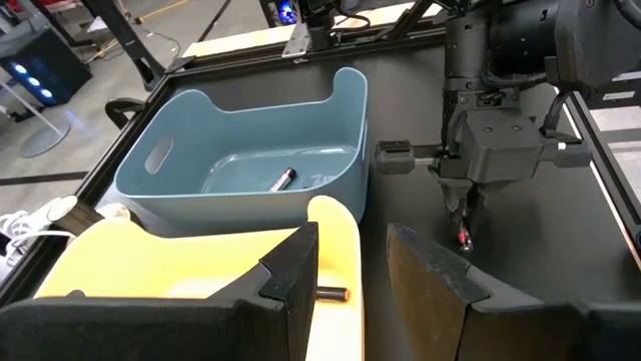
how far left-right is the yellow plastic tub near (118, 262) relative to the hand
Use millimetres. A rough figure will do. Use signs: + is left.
227
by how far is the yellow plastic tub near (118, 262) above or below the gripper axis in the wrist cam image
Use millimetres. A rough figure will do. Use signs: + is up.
-137
